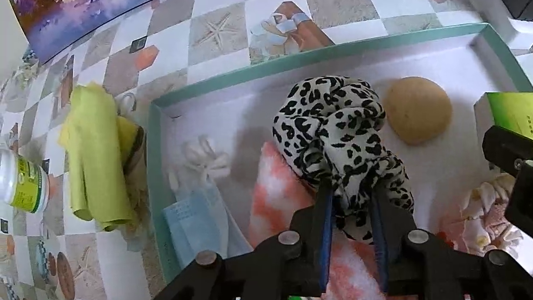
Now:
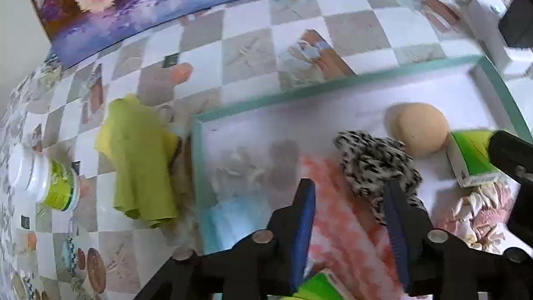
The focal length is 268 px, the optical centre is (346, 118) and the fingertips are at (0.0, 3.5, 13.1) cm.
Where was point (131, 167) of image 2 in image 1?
[82, 163]
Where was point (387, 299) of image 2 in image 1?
out of view
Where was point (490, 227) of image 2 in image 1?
[505, 226]
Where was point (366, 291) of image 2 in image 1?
out of view
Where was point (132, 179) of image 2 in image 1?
[83, 176]
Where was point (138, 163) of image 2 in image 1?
[89, 157]
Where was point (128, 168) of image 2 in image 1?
[79, 164]
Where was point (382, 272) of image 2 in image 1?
[374, 292]
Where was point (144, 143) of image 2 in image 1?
[96, 136]
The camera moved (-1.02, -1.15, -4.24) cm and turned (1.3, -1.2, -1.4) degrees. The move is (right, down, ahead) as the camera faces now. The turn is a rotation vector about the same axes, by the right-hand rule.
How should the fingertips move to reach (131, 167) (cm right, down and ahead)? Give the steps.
In image 1: (82, 163)
Lens distortion: too large to triangulate
Depth ≈ 16.3 cm
Right of the camera ≈ -17.6 cm
Down from the camera ≈ 4.0 cm
From the fingertips = (right, down, depth) - fingertips = (-17.6, 4.0, 16.3) - (0.0, 3.5, 13.1) = (-17.6, 0.5, 3.2) cm
Between the fingers? no
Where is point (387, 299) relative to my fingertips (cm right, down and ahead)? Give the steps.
In image 1: out of view, so can't triangulate
Depth ≈ 14.5 cm
Right of the camera ≈ 2.7 cm
Down from the camera ≈ 11.9 cm
From the fingertips = (right, down, depth) - fingertips = (2.7, 11.9, 14.5) - (0.0, 3.5, 13.1) = (2.7, 8.4, 1.4) cm
Between the fingers? no
